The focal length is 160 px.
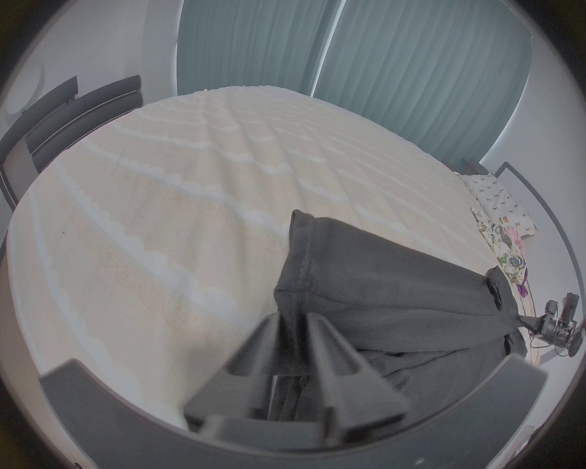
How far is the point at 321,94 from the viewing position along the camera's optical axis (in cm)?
106.4

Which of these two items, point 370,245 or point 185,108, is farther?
point 185,108

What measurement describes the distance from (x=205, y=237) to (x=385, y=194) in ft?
0.828

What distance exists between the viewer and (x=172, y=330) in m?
0.071

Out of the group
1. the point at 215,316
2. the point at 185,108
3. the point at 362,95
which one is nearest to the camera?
the point at 215,316

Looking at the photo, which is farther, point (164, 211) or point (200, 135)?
point (200, 135)

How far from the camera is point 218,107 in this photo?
315 mm

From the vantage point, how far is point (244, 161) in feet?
0.586

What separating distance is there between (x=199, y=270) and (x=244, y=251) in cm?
3.4

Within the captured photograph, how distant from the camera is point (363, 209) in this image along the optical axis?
182 millimetres

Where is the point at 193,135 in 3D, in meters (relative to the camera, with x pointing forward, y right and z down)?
(0.202, -0.159, -0.158)

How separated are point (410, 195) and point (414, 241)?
13.6cm

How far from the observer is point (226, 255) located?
4.28 inches

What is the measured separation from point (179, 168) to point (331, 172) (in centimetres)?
19.8

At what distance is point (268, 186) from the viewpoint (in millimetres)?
163

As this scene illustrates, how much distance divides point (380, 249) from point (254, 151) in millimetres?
196

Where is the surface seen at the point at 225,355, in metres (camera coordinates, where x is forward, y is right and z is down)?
(0.072, -0.038, 0.068)

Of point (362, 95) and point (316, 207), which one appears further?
point (362, 95)

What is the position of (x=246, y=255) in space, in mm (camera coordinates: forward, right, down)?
(113, -33, 15)

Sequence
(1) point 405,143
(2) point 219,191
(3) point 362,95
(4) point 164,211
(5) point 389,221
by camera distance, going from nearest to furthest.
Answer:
1. (4) point 164,211
2. (2) point 219,191
3. (5) point 389,221
4. (1) point 405,143
5. (3) point 362,95

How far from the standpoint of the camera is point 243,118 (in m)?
0.285

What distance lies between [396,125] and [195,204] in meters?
1.670

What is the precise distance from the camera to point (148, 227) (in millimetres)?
103
